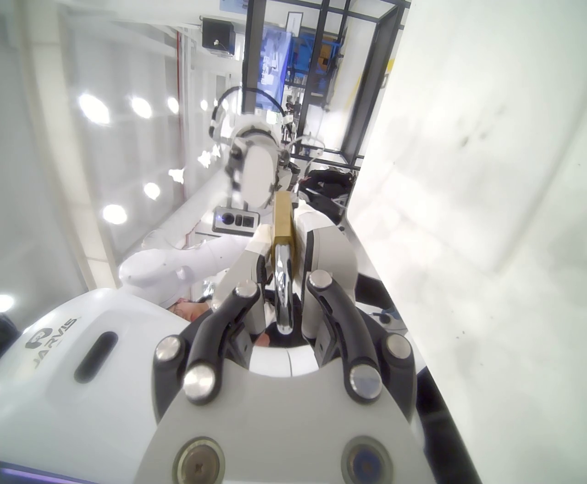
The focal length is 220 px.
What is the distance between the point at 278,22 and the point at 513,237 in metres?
5.199

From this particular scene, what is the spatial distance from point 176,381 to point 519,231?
0.257 metres

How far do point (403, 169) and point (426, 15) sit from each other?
0.272 m

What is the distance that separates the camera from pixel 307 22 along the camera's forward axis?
3526 millimetres

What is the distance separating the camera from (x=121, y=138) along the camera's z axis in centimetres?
374.9

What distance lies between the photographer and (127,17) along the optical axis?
128.36 inches

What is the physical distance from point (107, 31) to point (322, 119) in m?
3.737

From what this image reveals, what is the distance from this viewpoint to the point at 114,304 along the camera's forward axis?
0.325 meters

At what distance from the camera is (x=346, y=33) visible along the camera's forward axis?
3476mm

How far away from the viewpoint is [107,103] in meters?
3.402

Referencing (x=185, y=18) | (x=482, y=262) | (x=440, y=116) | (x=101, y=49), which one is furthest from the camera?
(x=185, y=18)

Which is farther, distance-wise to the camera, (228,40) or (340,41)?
(228,40)

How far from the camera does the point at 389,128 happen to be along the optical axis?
444 millimetres

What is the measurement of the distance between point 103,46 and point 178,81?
1.544 metres

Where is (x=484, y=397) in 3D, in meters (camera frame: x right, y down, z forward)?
(0.171, 0.143, 0.176)

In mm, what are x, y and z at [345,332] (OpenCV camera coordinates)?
(18, 32, 71)

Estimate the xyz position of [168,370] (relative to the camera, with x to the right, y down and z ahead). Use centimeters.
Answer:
(-3.7, 4.2, 6.5)

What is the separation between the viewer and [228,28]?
12.315 feet

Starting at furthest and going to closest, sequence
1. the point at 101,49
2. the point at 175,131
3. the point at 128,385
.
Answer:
the point at 175,131 → the point at 101,49 → the point at 128,385

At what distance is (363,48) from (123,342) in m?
3.769

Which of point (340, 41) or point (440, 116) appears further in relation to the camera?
point (340, 41)

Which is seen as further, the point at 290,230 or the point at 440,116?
the point at 440,116

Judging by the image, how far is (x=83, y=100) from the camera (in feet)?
10.101
